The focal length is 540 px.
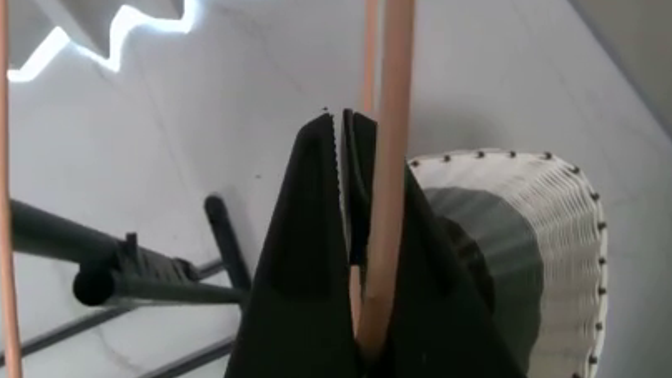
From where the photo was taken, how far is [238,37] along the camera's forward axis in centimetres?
113.7

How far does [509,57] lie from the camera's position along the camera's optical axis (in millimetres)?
1174

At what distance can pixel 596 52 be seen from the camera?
46.95 inches

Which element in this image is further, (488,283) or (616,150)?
(616,150)

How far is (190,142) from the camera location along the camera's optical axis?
1087 millimetres

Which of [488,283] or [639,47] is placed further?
[639,47]

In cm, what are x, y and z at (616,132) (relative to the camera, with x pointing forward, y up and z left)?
(115.2, 11.9, -57.8)

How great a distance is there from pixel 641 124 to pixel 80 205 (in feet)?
3.82

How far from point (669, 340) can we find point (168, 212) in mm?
977

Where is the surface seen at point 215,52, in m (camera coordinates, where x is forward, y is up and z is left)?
(1.126, 0.293, 0.261)

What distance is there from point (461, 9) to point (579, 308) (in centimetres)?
75.1

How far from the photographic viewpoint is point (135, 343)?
1005 mm

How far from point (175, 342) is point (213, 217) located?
242mm

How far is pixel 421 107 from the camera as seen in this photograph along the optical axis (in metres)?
1.14

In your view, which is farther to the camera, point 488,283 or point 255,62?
point 255,62

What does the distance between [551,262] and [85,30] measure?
0.93 meters

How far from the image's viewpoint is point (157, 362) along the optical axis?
3.283 feet

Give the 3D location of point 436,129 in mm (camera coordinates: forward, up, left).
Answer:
(1135, 126, -207)

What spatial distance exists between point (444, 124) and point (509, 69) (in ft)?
0.63

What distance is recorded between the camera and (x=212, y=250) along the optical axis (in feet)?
3.44

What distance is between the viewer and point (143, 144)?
1079mm
